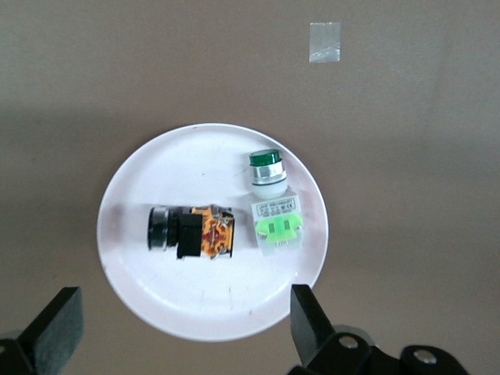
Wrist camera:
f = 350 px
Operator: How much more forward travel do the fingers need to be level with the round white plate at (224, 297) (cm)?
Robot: Still 14.2 cm.
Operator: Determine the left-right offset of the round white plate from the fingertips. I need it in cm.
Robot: From here, 2.2 cm to the right.
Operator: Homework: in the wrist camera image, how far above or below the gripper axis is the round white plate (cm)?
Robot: Estimate: 7.2 cm down.
